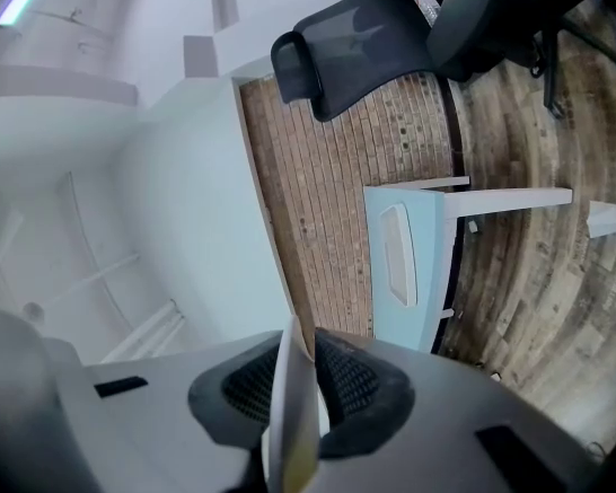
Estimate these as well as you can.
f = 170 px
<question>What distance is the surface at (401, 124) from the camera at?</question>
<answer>87.3 cm</answer>
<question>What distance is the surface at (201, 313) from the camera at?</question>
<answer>149.5 cm</answer>
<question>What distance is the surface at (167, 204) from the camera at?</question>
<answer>112.9 cm</answer>
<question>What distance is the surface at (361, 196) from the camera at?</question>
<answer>107.2 cm</answer>
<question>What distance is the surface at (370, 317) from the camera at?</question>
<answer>139.4 cm</answer>
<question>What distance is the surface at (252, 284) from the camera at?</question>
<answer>127.6 cm</answer>
